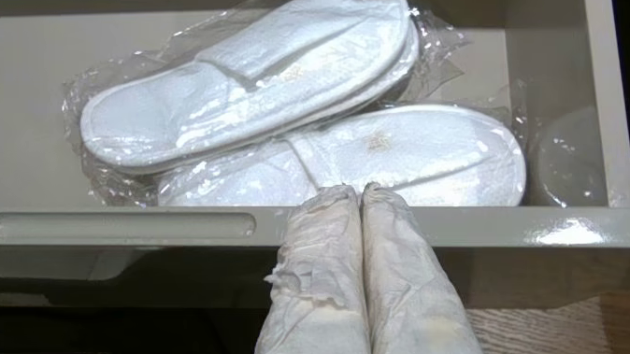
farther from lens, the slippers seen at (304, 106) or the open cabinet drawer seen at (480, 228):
The slippers
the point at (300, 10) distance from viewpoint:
498 mm
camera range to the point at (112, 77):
488 mm
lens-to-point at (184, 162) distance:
460 mm
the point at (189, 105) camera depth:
470 mm
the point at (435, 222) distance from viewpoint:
270 mm
